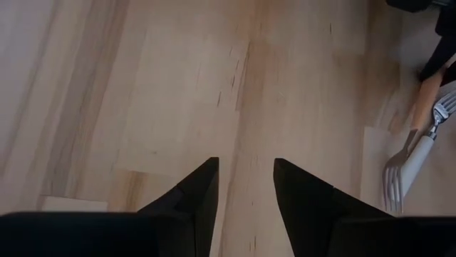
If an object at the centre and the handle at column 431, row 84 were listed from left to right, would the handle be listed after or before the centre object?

After

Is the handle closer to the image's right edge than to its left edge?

Yes

